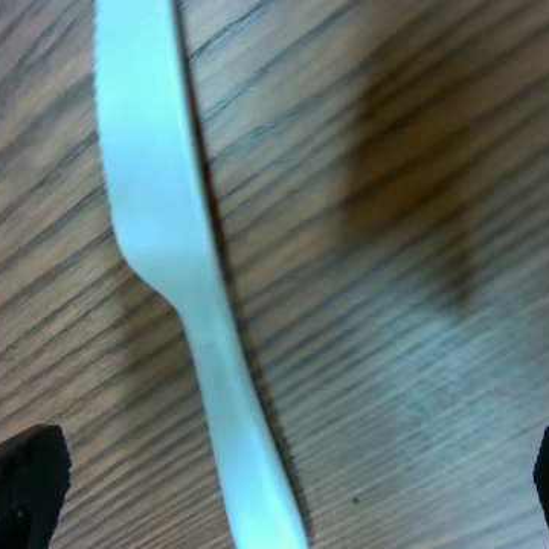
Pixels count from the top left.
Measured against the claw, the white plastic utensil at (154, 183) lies left.
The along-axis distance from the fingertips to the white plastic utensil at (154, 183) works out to 3 cm.
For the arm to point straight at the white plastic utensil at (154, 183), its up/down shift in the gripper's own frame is 4 cm up.
